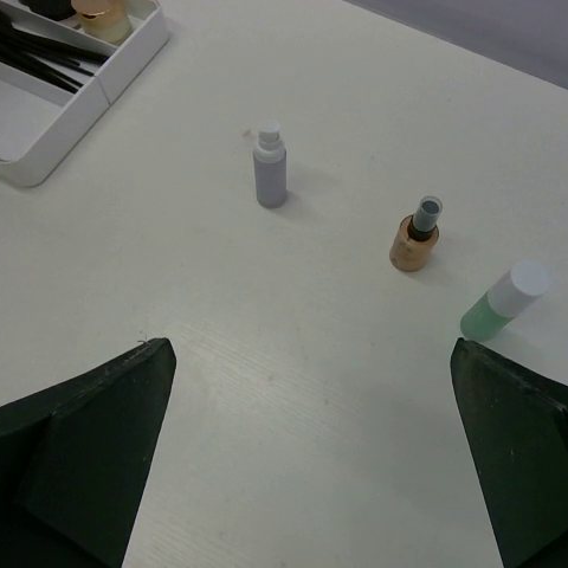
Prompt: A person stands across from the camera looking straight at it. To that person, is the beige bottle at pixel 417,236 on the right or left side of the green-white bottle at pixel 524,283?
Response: right

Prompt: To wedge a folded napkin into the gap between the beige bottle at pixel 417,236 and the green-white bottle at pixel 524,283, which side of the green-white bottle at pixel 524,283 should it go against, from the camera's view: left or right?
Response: left

